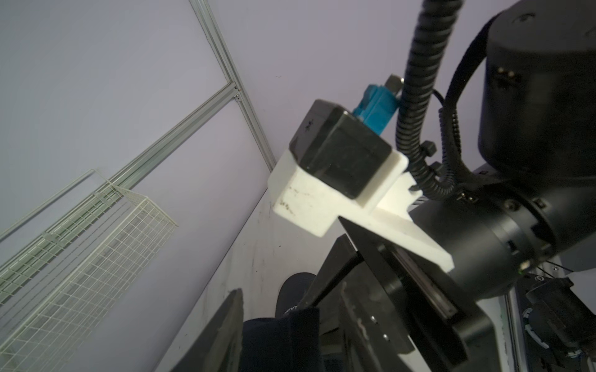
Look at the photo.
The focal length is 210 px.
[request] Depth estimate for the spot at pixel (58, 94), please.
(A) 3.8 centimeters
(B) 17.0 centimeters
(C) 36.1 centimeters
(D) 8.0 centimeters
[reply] C
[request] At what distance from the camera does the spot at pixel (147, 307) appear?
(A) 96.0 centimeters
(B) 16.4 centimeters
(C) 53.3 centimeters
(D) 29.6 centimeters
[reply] C
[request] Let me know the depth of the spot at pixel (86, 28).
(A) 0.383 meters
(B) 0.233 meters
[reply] A
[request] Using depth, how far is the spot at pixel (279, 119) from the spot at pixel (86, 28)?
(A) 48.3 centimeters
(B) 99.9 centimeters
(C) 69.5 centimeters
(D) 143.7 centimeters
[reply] A
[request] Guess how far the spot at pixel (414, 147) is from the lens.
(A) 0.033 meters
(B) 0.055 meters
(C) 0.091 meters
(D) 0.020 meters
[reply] C
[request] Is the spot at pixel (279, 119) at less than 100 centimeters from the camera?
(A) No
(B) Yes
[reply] B
